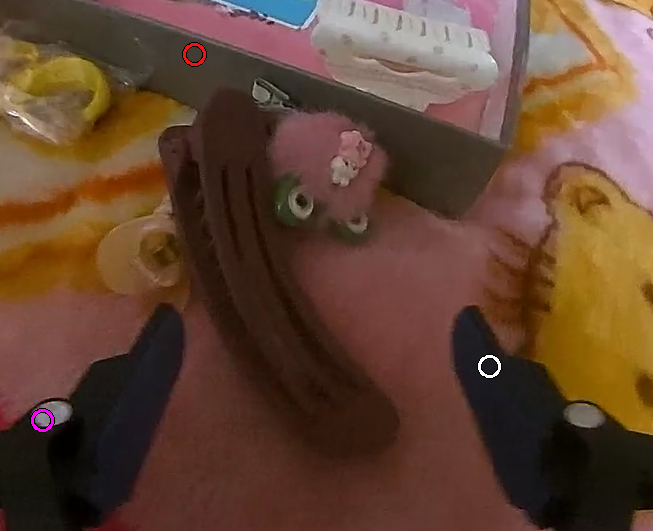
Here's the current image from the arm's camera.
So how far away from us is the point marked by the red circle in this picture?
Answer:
approximately 6.3 inches
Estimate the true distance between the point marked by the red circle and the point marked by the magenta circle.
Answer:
approximately 5.2 inches
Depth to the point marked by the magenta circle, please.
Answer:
approximately 2.8 inches
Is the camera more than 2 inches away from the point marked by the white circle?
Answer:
yes
